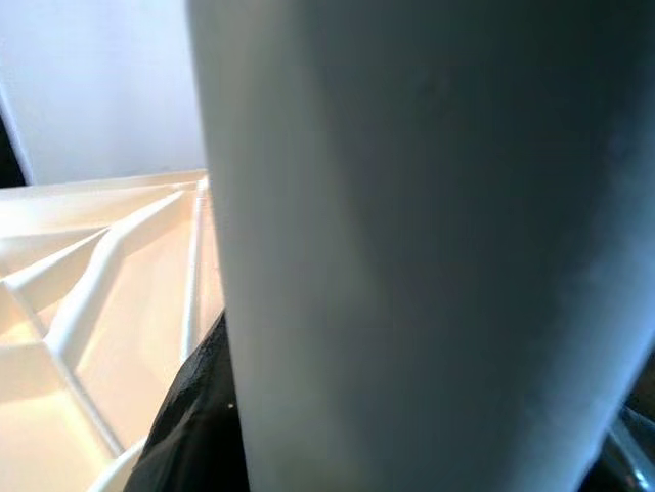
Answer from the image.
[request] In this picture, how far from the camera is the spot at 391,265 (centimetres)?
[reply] 4.7 cm
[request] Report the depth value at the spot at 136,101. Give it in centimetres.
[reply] 56.2 cm
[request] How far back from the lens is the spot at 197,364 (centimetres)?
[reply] 6.8 cm
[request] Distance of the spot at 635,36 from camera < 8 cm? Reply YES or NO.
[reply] YES
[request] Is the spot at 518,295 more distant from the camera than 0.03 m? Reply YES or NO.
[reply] YES
